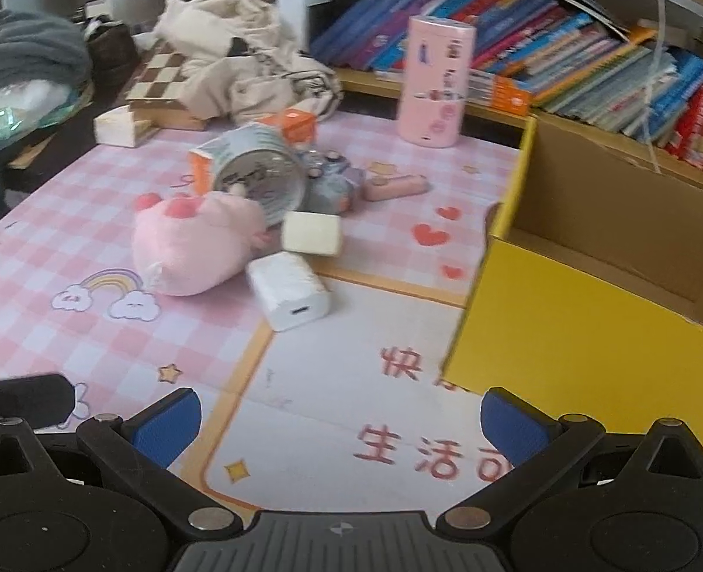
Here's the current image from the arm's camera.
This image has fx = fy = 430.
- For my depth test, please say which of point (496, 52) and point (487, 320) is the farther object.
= point (496, 52)
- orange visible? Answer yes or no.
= no
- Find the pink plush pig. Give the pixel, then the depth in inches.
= (189, 243), 10.9 inches
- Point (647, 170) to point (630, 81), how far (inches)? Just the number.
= 13.2
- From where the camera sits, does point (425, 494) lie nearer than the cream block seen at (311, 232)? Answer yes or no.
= yes
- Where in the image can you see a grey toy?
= (332, 185)
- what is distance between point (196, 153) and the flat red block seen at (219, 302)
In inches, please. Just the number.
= not in this picture
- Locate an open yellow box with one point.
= (622, 319)
